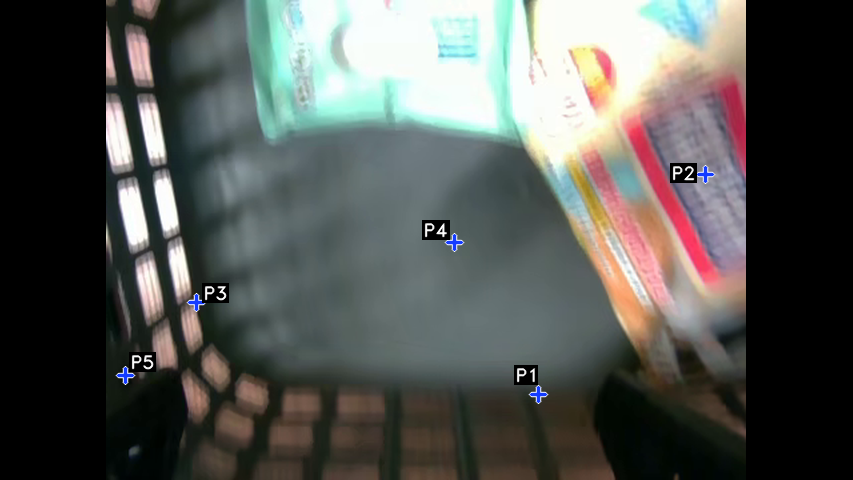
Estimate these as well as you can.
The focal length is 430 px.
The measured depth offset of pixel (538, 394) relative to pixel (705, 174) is 2 inches.
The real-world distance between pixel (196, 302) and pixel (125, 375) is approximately 2 inches.
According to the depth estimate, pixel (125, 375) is 7 inches from the camera.
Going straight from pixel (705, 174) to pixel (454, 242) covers 5 inches.
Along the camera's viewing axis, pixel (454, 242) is 9 inches out.
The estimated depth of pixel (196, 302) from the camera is 9 inches.
